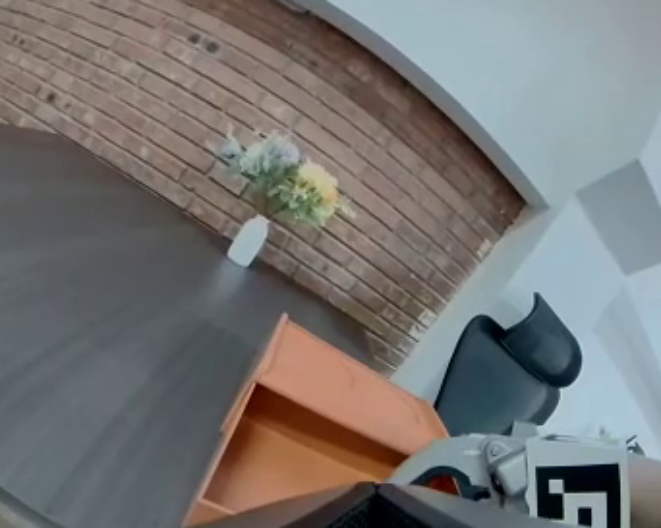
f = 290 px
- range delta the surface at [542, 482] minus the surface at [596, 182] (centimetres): -53.4
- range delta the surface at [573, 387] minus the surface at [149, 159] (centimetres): 16.3
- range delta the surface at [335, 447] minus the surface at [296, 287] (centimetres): -58.5
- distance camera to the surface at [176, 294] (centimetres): 40.5
